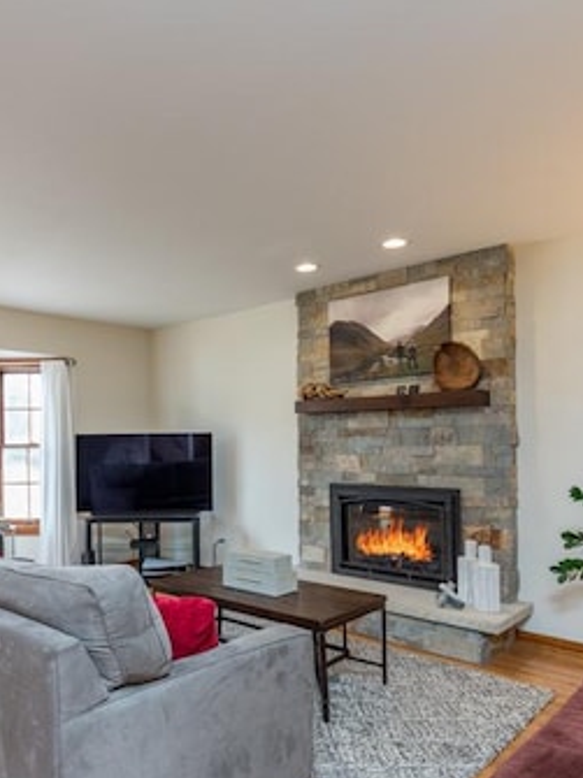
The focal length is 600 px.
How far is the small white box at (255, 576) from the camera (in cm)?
306.6
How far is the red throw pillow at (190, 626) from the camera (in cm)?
182.6
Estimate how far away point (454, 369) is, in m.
3.787
